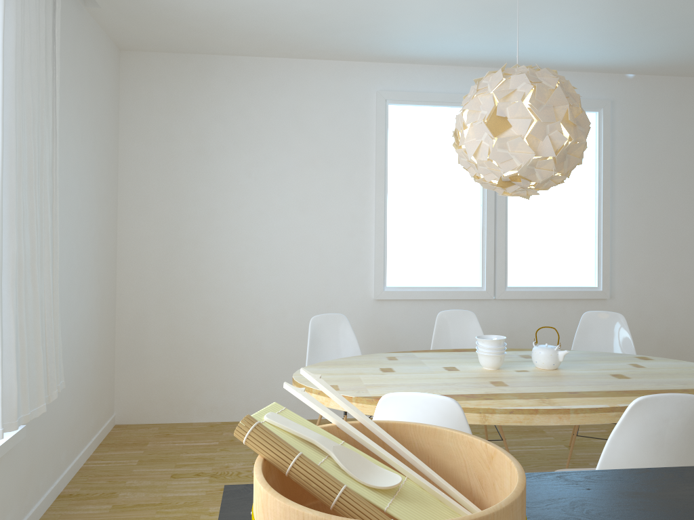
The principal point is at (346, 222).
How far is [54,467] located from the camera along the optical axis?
3122 mm

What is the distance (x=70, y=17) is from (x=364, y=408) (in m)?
2.59

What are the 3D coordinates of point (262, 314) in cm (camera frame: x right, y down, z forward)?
(-63, 69, 445)

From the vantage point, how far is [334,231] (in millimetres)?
4521

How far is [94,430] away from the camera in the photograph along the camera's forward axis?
383cm

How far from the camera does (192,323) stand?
4383 millimetres

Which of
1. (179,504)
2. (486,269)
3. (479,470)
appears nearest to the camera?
(479,470)

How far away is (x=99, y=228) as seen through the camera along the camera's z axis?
3.89 meters

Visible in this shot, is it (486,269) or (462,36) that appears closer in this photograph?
(462,36)

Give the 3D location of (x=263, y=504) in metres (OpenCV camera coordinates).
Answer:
(-0.11, 0.36, 0.75)

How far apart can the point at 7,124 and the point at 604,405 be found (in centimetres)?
262

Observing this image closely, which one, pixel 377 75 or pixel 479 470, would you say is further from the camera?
pixel 377 75

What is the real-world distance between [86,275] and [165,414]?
133cm

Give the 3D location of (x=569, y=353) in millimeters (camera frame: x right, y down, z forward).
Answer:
(1269, 751, 3419)

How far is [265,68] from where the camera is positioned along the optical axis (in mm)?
4472

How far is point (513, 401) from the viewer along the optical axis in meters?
2.43

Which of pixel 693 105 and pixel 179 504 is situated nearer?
pixel 179 504

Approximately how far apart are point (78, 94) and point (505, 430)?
357 cm

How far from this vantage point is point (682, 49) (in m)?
4.16

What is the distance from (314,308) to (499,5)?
244 cm

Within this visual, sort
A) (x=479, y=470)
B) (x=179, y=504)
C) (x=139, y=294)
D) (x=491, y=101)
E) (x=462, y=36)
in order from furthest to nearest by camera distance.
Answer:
(x=139, y=294), (x=462, y=36), (x=179, y=504), (x=491, y=101), (x=479, y=470)

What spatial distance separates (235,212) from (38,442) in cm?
202

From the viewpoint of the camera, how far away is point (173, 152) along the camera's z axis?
438cm
